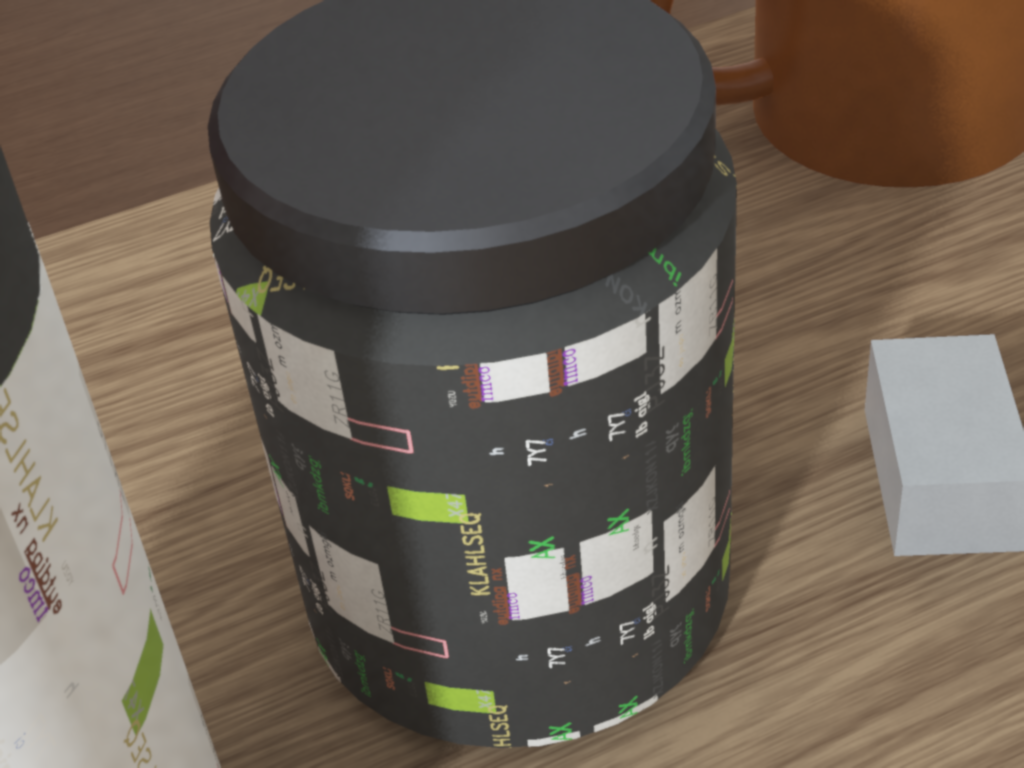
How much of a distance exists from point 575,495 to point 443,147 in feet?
0.191

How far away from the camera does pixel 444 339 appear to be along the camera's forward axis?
232 millimetres

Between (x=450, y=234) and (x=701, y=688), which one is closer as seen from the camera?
(x=450, y=234)

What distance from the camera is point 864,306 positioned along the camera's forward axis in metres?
0.386

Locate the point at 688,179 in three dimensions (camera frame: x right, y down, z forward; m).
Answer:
(0.026, -0.030, 0.237)

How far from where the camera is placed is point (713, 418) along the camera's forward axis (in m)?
0.270

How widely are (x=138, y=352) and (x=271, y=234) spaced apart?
0.172 meters

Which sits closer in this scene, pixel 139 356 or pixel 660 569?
pixel 660 569

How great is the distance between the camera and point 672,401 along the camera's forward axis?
25.3cm

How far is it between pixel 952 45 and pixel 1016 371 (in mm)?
83

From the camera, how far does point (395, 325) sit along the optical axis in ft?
0.764

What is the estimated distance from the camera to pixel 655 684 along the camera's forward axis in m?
0.297

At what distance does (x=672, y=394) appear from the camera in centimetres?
25.2

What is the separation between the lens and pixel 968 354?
341 millimetres

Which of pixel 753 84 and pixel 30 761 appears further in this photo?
pixel 753 84

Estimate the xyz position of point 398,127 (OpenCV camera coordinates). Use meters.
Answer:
(-0.017, -0.038, 0.242)

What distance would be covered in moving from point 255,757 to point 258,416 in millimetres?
73
